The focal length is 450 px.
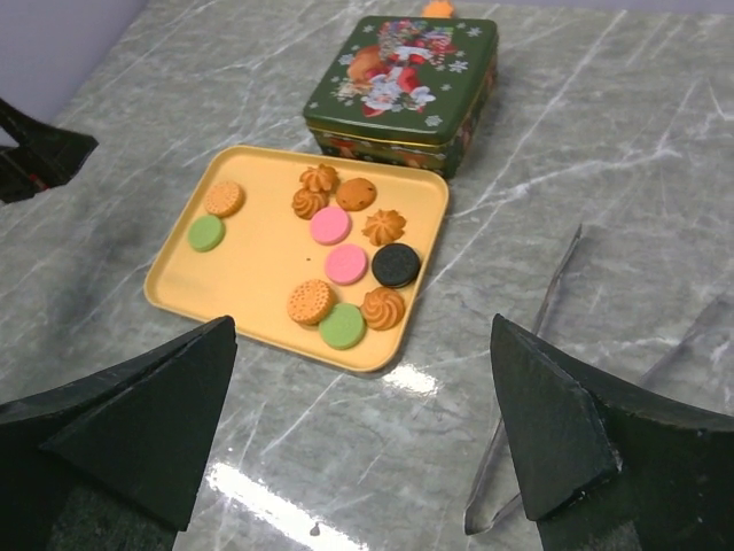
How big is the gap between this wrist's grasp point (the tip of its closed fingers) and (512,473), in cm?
26.6

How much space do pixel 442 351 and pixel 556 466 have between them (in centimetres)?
31.1

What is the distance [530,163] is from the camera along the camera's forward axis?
0.463 m

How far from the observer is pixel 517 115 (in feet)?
1.617

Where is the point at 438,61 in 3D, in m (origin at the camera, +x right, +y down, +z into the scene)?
(0.066, -0.219, 0.465)

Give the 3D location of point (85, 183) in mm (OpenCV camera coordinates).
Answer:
(-409, -127, 630)

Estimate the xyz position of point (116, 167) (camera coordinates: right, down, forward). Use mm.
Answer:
(-364, -149, 628)

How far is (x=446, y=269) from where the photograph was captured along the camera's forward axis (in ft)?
1.428

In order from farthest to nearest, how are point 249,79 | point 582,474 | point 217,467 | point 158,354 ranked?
1. point 249,79
2. point 217,467
3. point 158,354
4. point 582,474

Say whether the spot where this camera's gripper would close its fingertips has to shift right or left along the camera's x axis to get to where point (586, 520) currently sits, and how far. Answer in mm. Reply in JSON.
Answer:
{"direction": "right", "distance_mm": 43}

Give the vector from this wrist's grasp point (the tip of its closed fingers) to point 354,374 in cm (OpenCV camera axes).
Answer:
(-1.3, 7.5, 26.4)

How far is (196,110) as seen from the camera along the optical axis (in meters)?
0.637

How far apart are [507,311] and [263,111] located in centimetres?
41.4

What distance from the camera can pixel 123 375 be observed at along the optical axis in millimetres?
94

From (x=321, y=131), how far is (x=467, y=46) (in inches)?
6.88

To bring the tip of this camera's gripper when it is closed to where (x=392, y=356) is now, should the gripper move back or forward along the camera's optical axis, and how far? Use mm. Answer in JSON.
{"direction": "forward", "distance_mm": 249}

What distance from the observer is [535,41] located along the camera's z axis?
53.3 centimetres

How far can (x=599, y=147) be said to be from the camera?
45.0 cm

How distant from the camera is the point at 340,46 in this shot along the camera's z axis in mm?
617

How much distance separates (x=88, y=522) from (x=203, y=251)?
46.8 centimetres

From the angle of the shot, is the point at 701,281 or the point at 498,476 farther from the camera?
the point at 701,281

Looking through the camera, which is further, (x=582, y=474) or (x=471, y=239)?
(x=471, y=239)

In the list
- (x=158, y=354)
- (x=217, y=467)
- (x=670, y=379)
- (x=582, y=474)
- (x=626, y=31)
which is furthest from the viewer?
(x=626, y=31)

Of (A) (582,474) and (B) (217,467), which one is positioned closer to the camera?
(A) (582,474)

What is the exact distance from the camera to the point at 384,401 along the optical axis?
0.396m

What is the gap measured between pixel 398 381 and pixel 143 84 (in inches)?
24.53

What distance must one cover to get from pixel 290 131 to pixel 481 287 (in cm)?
31.9
